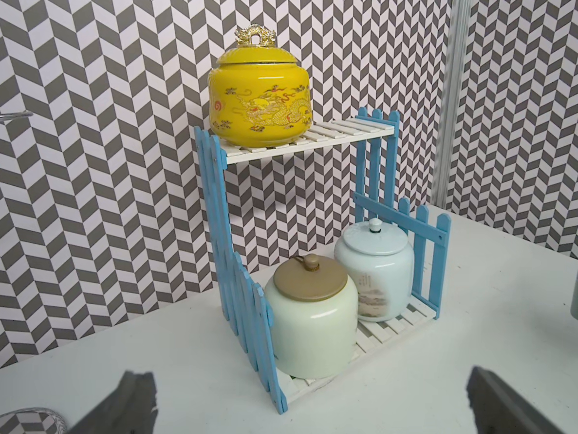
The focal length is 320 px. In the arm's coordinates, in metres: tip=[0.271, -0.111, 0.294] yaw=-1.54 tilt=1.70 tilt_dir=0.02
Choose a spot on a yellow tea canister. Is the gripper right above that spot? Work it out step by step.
Yellow tea canister: at (259, 104)
Spot straight below the gripper: below the picture
Offset right in the picture ≈ -0.037 m
Offset up in the picture ≈ 0.311 m
Picture right, in the arm's axes = (cos(yaw), sin(yaw)) = (cos(-1.54), sin(-1.54)) = (0.031, -1.000)
Picture up, in the arm's axes = (-sin(yaw), cos(yaw)) = (1.000, 0.031)
Move = offset right × picture right + offset up × picture up = -0.037 × (0.031, -1.000) + 0.311 × (1.000, 0.031) = (0.310, 0.047) m
Target = tip + move = (0.271, -0.111) + (0.310, 0.047) = (0.581, -0.064) m
Distance to move = √(0.310² + 0.047²) = 0.314 m
Lined up (within 0.02 m)? 0.314 ≥ 0.02, so no
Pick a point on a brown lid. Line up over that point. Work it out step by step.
Brown lid: at (310, 281)
Spot straight below the gripper: below the picture
Offset right in the picture ≈ 0.012 m
Offset up in the picture ≈ 0.289 m
Picture right, in the arm's axes = (cos(yaw), sin(yaw)) = (cos(-1.54), sin(-1.54)) = (0.031, -1.000)
Picture up, in the arm's axes = (-sin(yaw), cos(yaw)) = (1.000, 0.031)
Move = offset right × picture right + offset up × picture up = 0.012 × (0.031, -1.000) + 0.289 × (1.000, 0.031) = (0.289, -0.003) m
Target = tip + move = (0.271, -0.111) + (0.289, -0.003) = (0.560, -0.114) m
Distance to move = √(0.289² + (-0.003)²) = 0.289 m
Already lined up (within 0.02 m)? 0.289 ≥ 0.02, so no
